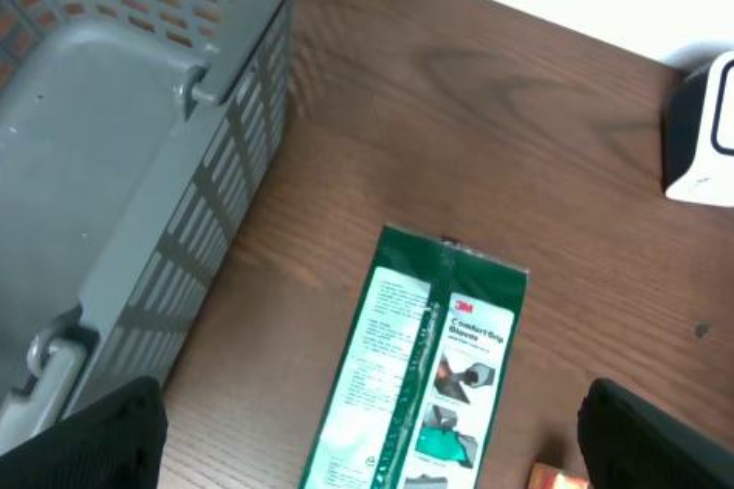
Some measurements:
### Does the green package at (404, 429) sit on the left-hand side of the gripper in this picture? Write 1 for yes and 0 for no.
0

### how far forward along the tool axis is the green package relative to the finger tips
approximately 8.7 in

### In the robot's wrist image, does the tool tip move up or down to aim at the green package?
down

